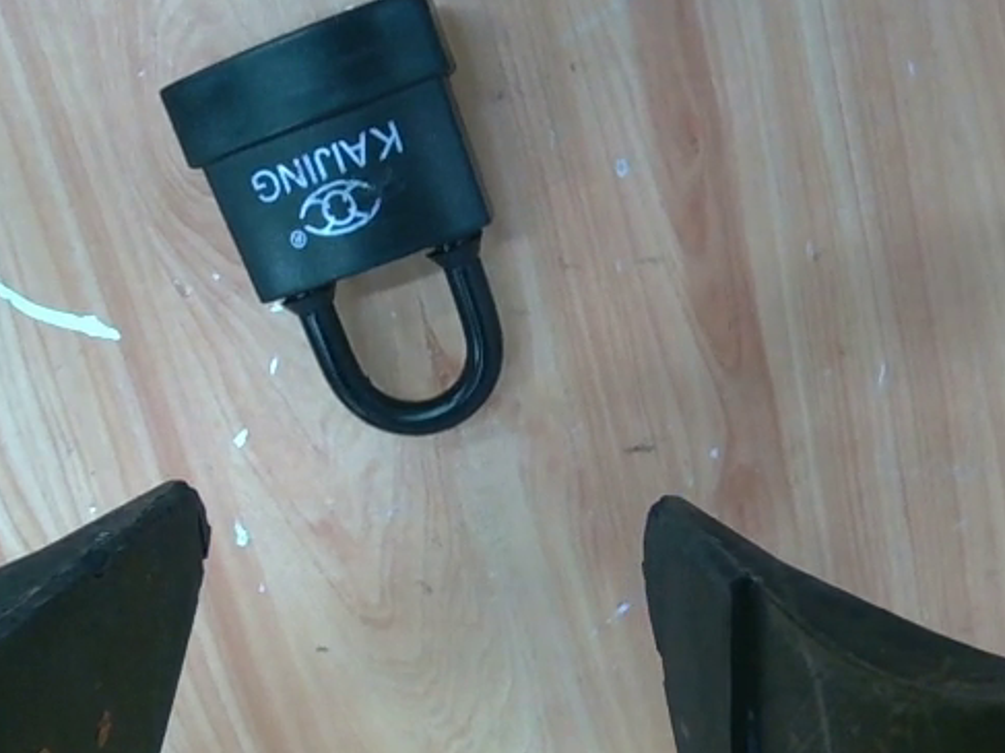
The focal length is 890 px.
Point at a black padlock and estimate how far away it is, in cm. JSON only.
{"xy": [314, 122], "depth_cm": 17.2}
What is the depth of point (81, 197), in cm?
20.9
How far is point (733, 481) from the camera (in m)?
0.210
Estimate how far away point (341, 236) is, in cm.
17.9
